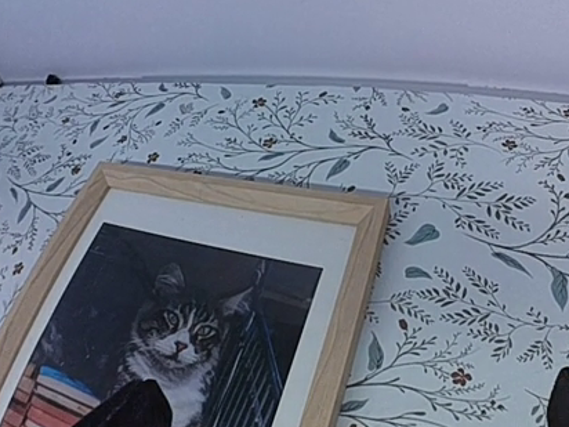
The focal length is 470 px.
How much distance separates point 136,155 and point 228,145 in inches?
4.89

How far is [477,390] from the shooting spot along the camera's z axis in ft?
1.028

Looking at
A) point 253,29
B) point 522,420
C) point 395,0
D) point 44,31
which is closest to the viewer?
point 522,420

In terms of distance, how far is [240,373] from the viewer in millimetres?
361

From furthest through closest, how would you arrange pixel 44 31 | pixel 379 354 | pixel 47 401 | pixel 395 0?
pixel 44 31
pixel 395 0
pixel 47 401
pixel 379 354

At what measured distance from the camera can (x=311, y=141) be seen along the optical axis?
19.92 inches

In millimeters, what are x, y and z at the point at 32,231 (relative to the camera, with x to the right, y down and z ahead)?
(-312, 28, 528)

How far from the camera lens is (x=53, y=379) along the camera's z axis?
1.283 feet

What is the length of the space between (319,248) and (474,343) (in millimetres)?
156

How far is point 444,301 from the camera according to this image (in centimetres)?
36.3

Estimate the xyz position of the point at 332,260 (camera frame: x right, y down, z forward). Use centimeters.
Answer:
(4.1, 4.1, 40.5)

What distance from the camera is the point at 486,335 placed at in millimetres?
337

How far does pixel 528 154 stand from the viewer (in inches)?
16.87

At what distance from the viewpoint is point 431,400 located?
12.56 inches

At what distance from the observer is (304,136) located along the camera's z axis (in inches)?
20.24

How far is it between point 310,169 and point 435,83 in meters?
0.188

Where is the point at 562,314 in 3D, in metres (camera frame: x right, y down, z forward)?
(0.219, 0.086, 0.326)

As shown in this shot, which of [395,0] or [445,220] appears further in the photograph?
[395,0]

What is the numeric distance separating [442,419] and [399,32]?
40.6 cm

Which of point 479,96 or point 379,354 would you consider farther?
point 479,96

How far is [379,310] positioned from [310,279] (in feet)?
0.209

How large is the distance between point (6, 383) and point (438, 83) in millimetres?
575

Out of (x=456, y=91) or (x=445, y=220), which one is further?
(x=456, y=91)
